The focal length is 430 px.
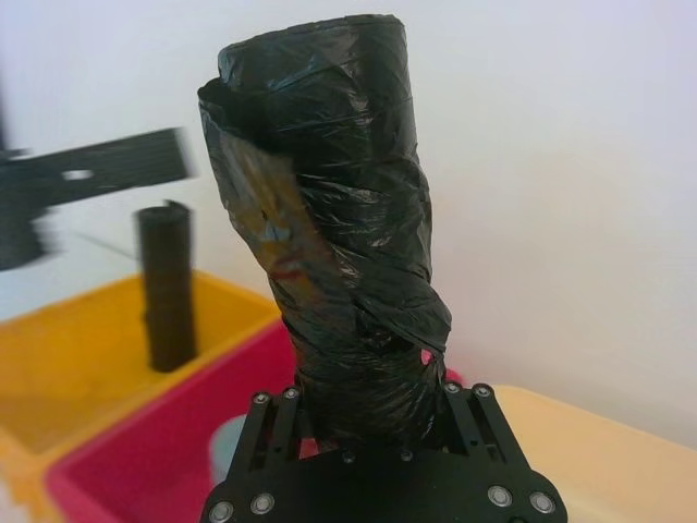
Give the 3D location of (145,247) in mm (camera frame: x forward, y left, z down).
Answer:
(371, 176, -11)

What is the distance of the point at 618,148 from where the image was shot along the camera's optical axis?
12.09 inches

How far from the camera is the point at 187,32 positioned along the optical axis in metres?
0.474

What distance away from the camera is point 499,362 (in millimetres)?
404

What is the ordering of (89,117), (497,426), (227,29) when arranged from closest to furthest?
(497,426), (227,29), (89,117)

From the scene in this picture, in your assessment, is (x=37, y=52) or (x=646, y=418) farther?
(x=37, y=52)

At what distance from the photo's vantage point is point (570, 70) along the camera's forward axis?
12.13 inches

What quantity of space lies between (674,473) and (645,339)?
95 mm

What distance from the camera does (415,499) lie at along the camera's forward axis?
98 mm

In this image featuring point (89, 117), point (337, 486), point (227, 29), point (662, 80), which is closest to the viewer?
point (337, 486)

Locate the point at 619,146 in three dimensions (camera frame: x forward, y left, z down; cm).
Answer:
(30.7, -19.5, -8.2)

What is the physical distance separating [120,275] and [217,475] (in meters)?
0.455

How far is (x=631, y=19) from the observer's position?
0.929ft

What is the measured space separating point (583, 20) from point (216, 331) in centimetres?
43.4

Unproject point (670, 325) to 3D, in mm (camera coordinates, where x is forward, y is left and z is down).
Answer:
(324, -245, 49)

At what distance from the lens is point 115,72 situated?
0.555m

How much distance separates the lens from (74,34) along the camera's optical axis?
22.57 inches

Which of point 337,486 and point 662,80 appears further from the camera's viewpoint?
point 662,80

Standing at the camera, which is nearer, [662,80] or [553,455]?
[662,80]

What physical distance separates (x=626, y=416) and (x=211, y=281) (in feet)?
1.359

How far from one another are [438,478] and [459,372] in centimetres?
34.0

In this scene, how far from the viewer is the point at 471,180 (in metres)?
0.366

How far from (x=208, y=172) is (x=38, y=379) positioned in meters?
0.274
